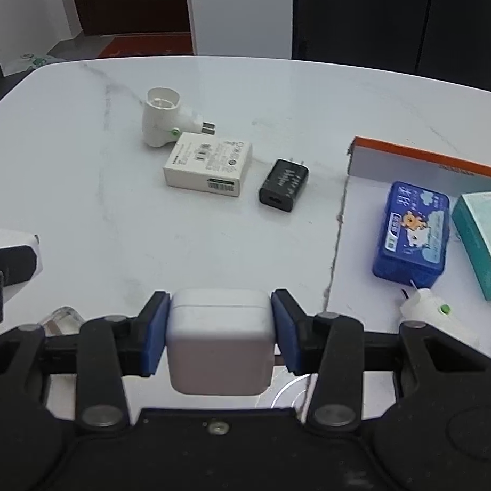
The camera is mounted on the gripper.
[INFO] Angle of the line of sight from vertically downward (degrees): 36
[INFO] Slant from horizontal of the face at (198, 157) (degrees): 1
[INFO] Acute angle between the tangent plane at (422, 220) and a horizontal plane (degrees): 2
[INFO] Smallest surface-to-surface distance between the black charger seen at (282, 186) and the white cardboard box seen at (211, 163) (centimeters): 1.8
